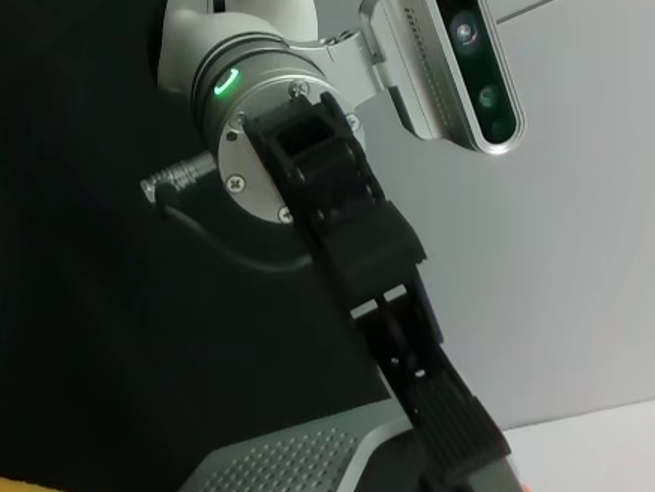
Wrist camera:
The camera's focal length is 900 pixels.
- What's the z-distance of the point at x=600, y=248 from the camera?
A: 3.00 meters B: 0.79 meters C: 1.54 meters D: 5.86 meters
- B
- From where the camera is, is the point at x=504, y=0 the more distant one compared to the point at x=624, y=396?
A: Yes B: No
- B
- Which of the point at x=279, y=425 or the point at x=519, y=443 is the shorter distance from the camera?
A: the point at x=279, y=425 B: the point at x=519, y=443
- A
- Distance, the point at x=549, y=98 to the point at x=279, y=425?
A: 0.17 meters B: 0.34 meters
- B
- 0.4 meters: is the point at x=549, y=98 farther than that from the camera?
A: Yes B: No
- A
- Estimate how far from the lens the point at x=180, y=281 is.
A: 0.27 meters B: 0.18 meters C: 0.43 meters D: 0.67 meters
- D
